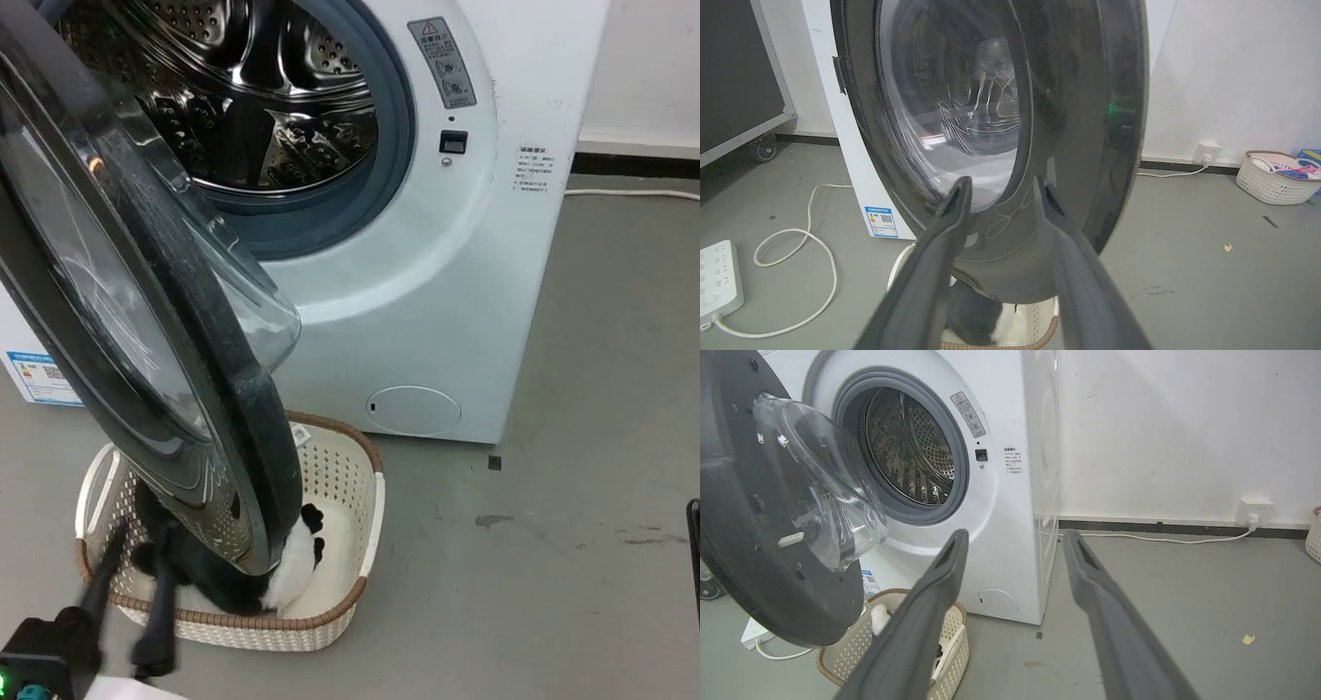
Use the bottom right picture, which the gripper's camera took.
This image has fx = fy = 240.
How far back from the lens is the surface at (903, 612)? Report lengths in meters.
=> 0.07 meters.
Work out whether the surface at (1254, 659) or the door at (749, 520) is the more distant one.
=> The surface at (1254, 659).
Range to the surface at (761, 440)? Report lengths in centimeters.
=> 26 centimeters.
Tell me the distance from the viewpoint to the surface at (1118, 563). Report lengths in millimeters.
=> 844 millimeters.
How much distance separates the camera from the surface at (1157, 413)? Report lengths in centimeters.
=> 77 centimeters.
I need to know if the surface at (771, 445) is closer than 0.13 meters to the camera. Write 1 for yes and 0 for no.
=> 0
